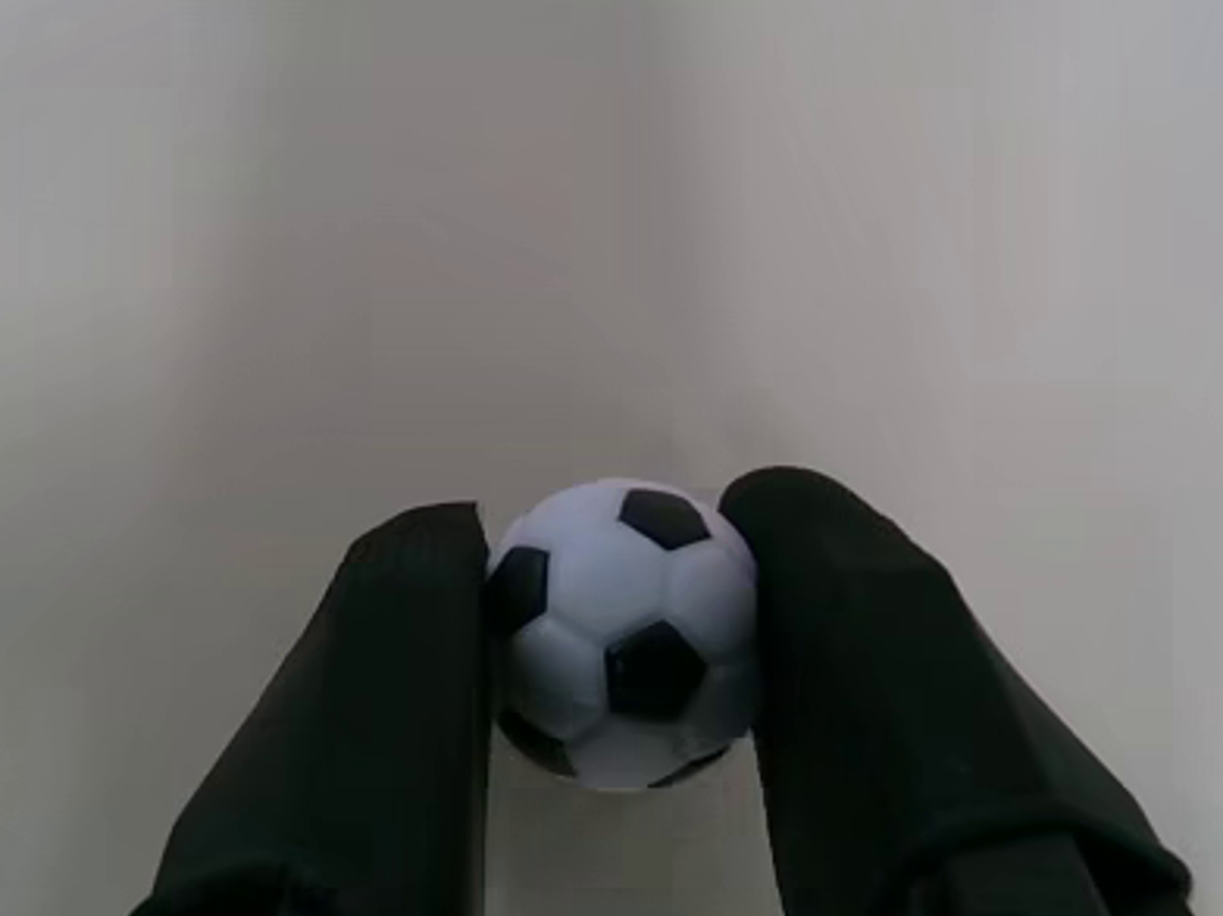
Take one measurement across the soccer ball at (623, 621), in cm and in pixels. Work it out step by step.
True size: about 2.2 cm
Edges: (619, 479), (629, 788)
Apparent size = sqrt((629 - 619)^2 + (788 - 479)^2) = 309 px
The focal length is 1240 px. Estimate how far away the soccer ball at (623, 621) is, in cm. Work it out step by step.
Distance = focal length * true size / apparent size = 1240 * 2.2 / 309 = 8.8 cm
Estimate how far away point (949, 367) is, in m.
0.121
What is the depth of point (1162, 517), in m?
0.114
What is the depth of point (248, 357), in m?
0.123
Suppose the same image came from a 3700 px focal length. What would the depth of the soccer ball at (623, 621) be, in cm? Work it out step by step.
Distance = focal length * true size / apparent size = 3700 * 2.2 / 309 = 26.3 cm
